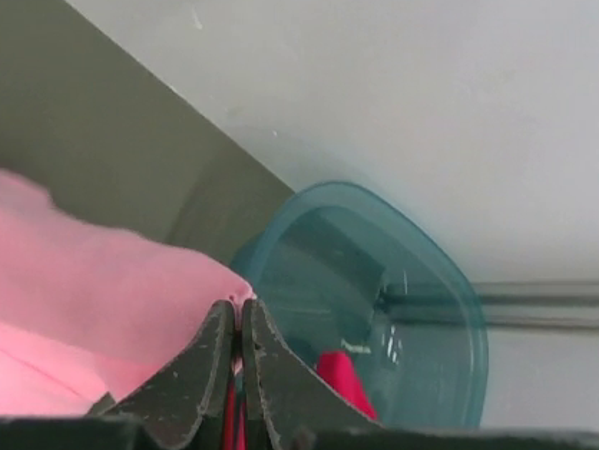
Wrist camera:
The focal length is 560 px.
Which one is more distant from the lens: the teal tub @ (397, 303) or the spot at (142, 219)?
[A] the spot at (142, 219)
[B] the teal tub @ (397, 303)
B
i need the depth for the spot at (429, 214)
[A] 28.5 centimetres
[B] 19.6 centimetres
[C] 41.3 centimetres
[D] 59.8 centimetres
C
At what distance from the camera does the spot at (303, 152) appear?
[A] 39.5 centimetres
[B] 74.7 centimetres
A
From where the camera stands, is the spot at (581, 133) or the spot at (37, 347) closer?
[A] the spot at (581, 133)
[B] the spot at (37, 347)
B
